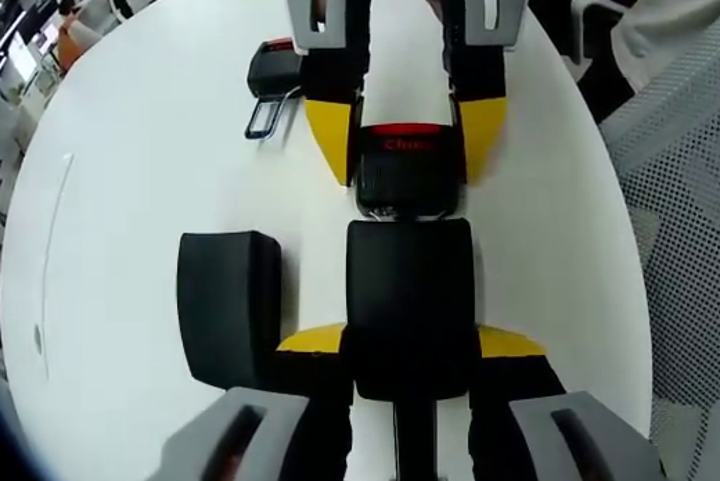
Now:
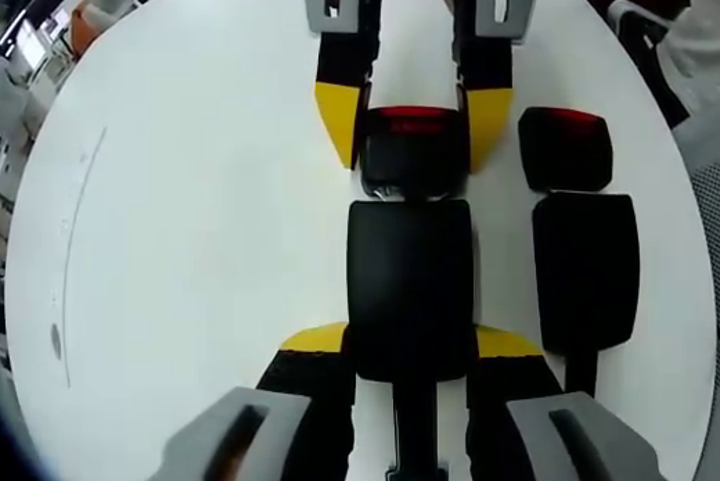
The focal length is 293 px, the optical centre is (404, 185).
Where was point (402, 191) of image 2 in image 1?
moved
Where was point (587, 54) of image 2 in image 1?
hidden
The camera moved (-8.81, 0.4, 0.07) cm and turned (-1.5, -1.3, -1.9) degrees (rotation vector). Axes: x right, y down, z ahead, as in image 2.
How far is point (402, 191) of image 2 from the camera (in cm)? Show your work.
In image 1: it moved, so can't triangulate
Depth ~ 13.5 cm
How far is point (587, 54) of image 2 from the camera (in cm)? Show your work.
In image 1: hidden, so can't triangulate
Depth ~ 20.5 cm
